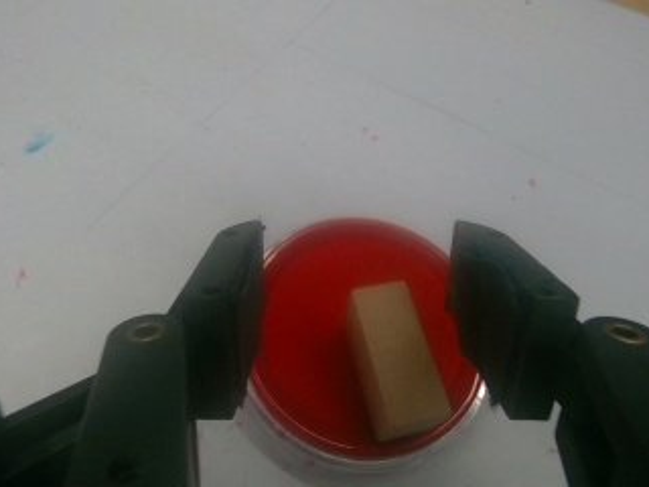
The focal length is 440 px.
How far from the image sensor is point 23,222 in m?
0.16

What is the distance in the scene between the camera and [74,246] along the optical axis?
15.5cm

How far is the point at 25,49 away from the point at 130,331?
203mm

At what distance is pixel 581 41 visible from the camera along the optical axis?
0.24 metres

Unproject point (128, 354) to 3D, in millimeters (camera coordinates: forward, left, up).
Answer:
(64, 29, -16)

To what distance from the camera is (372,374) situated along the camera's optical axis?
0.11m

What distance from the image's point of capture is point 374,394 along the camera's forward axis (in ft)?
0.35

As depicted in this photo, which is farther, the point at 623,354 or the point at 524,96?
the point at 524,96

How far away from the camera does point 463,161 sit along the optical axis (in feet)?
0.63

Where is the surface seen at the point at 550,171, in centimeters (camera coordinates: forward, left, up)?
(19.4, -9.9, 3.2)

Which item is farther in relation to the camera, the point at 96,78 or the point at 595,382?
the point at 96,78

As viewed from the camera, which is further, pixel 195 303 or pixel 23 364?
pixel 23 364

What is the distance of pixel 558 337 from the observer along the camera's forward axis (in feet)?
0.23

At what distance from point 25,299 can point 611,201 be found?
0.750 feet

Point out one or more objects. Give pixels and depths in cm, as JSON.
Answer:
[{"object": "small wooden block", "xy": [396, 360], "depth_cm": 10.4}, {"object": "round dish", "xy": [319, 313], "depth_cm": 13.5}]

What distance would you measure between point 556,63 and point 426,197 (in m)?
0.12

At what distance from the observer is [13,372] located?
133 mm

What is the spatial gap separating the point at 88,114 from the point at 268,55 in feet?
0.29
